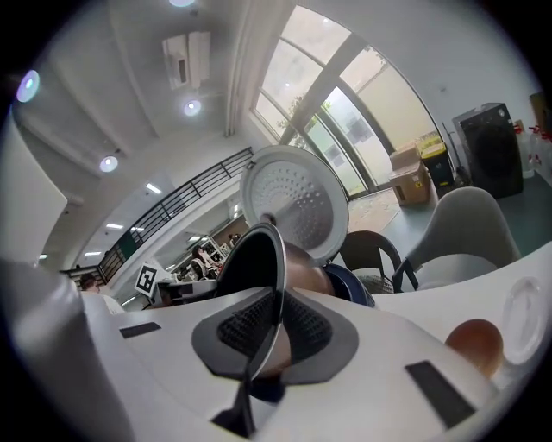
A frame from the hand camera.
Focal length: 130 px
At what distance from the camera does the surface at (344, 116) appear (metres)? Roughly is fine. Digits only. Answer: 2.2
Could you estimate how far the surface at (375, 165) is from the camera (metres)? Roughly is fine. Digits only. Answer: 2.4
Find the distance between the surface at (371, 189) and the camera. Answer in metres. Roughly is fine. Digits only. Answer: 2.8
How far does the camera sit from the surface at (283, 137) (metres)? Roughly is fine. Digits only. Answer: 4.0
